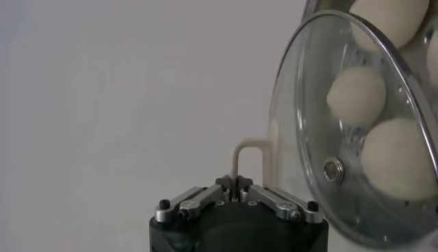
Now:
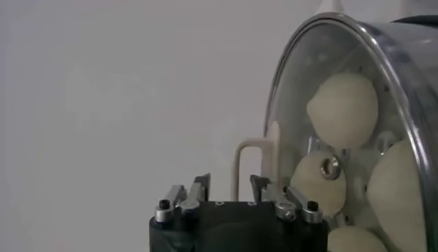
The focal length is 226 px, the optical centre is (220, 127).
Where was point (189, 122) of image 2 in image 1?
[215, 74]
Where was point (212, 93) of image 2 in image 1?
[236, 43]
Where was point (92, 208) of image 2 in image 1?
[130, 161]
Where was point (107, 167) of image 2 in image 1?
[141, 122]
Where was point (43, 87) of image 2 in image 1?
[71, 50]
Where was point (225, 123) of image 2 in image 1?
[251, 72]
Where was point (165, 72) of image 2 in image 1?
[188, 24]
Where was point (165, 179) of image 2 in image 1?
[197, 129]
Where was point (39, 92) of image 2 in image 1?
[68, 54]
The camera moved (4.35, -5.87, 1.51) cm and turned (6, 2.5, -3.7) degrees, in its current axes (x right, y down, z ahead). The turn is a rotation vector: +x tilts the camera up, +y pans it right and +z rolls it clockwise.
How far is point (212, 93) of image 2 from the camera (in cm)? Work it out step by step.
In image 1: (236, 43)
Lens distortion: small
With the camera's turn undone = (236, 43) rotated by (-6, -2.5, 3.7) degrees = (230, 70)
Disparity in y = 70 - 93 = -23 px
Pixels from centre = 70 - 127 = -57 px
Depth = (focal length * move down - pixels from centre * move ahead) / disparity = (226 * (-5.87) - (-57) * 1.51) / (-23) = (-1326.62 - (-86.07)) / (-23) = -1240.55 / (-23) = 53.9 cm
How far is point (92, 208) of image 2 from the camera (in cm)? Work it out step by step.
In image 1: (130, 161)
Lens distortion: small
With the camera's turn undone = (130, 161) rotated by (-6, -2.5, 3.7) degrees = (113, 180)
Disparity in y = 180 - 208 = -28 px
Pixels from centre = 180 - 127 = 53 px
Depth = (focal length * move down - pixels from centre * move ahead) / disparity = (226 * (-5.87) - 53 * 1.51) / (-28) = (-1326.62 - 80.03) / (-28) = -1406.65 / (-28) = 50.2 cm
